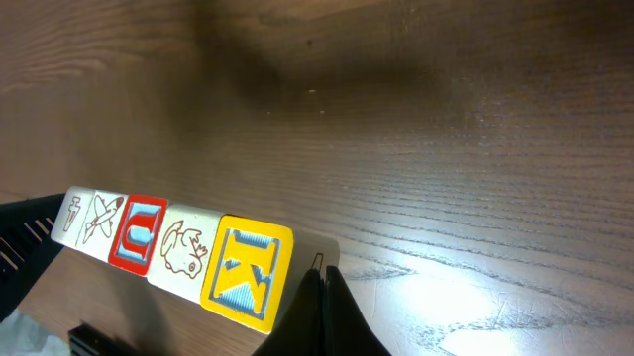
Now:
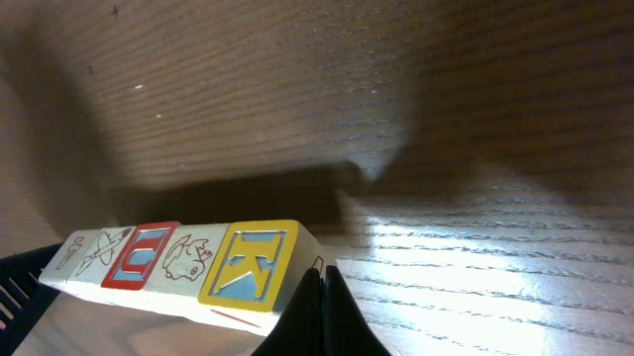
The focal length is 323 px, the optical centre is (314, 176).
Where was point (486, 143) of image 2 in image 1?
[546, 158]
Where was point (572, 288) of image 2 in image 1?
[584, 247]
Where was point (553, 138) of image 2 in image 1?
[585, 160]
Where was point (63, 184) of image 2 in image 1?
[218, 147]
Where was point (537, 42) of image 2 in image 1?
[584, 108]
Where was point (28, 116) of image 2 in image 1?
[205, 95]
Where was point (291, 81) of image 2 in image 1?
[430, 105]
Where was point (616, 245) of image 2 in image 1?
[613, 224]
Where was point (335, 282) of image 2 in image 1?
on the gripper
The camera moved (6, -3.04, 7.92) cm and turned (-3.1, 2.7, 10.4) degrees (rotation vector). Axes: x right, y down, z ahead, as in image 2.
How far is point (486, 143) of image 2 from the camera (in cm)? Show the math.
In image 1: (546, 158)
Lens distortion: small
Without the rotation = (546, 158) rotated by (3.1, -2.7, -10.4) degrees = (517, 102)
Disparity in y = 102 - 143 = -41 px
Pixels from centre = 102 - 176 = -74 px
Depth = (focal length × move down - pixels from centre × move ahead) / disparity = (323 × (-3.04) - (-74) × 7.92) / (-41) = (-981.92 - (-586.08)) / (-41) = -395.84 / (-41) = 9.7 cm
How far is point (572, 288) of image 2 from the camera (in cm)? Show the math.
In image 1: (584, 247)
Lens distortion: small
Without the rotation = (584, 247) rotated by (3.1, -2.7, -10.4) degrees = (564, 180)
Disparity in y = 180 - 288 = -108 px
Pixels from centre = 180 - 176 = 4 px
Depth = (focal length × move down - pixels from centre × move ahead) / disparity = (323 × (-3.04) - 4 × 7.92) / (-108) = (-981.92 - 31.68) / (-108) = -1013.6 / (-108) = 9.4 cm
